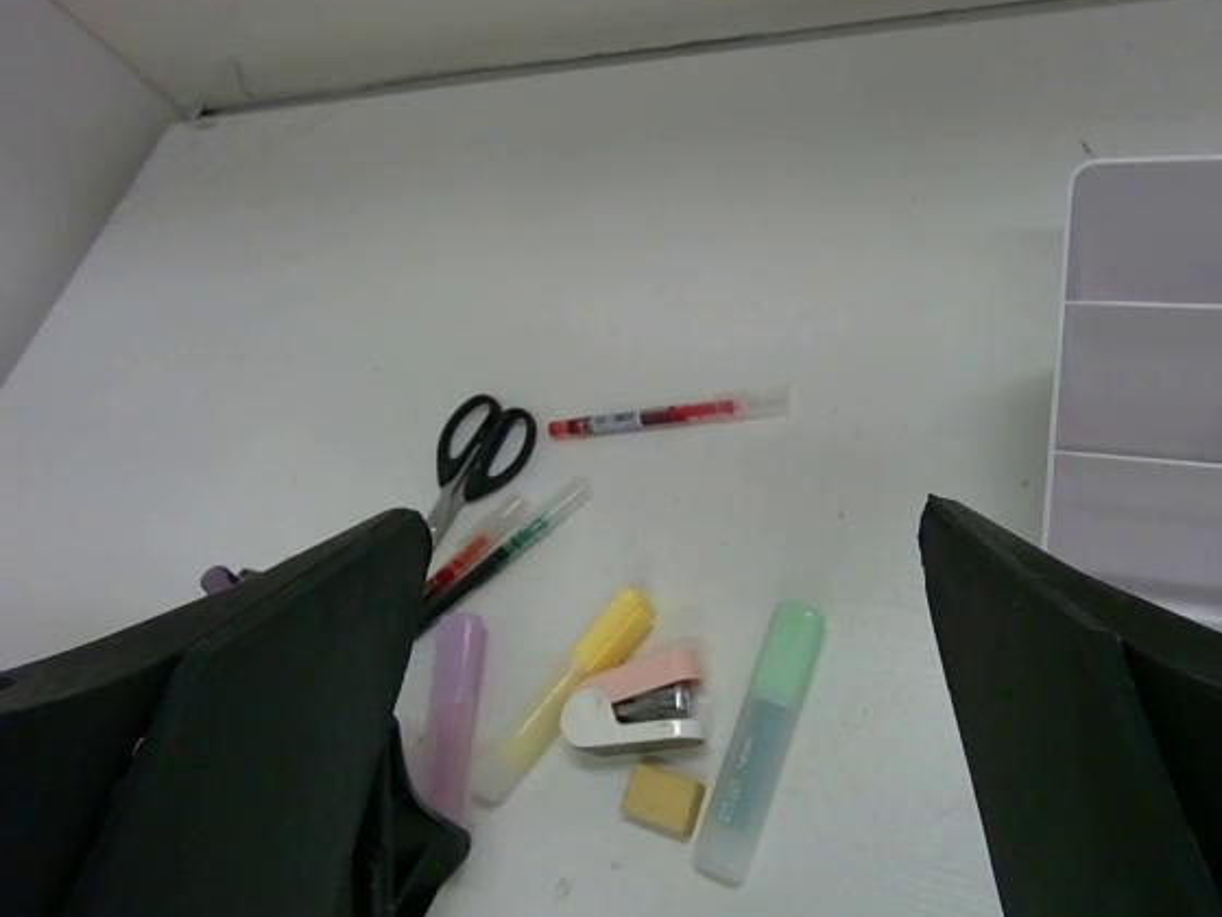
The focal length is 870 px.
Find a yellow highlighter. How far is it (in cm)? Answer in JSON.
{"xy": [614, 636], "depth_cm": 41.0}
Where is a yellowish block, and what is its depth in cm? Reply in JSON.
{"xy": [662, 800], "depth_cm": 37.4}
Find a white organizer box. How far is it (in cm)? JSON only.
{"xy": [1218, 400], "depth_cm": 33.2}
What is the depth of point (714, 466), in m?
0.458
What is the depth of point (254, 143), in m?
0.773
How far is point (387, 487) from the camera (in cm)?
52.4
